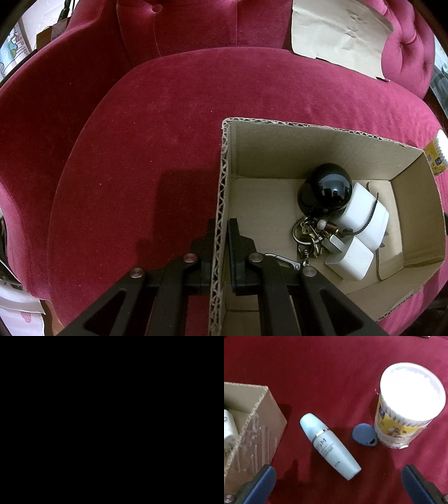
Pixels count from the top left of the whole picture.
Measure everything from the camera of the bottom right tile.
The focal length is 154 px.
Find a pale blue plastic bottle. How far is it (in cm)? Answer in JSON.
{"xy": [330, 446], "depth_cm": 15.7}
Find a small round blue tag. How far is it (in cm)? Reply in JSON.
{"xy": [364, 435], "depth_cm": 18.2}
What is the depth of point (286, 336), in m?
0.32
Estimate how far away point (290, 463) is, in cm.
17.0
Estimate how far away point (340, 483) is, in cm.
15.9
